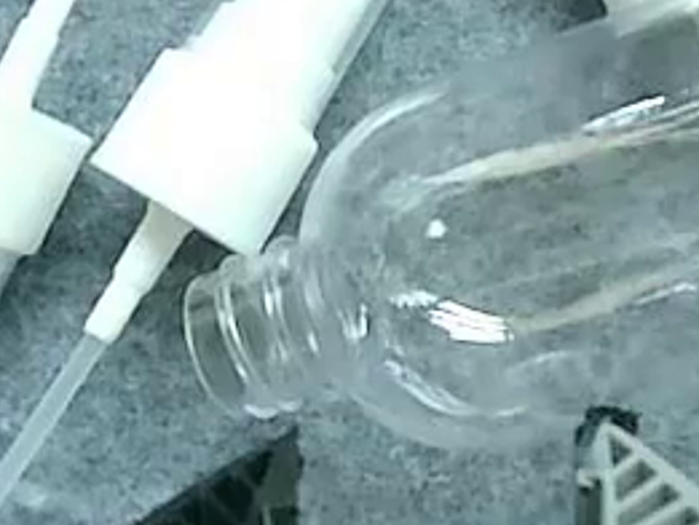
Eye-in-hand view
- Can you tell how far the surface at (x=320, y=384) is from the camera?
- about 0.152 m
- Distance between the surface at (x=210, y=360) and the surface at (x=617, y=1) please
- about 0.067 m
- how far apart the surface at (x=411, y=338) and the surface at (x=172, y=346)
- about 0.032 m
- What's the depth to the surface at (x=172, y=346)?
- about 0.158 m
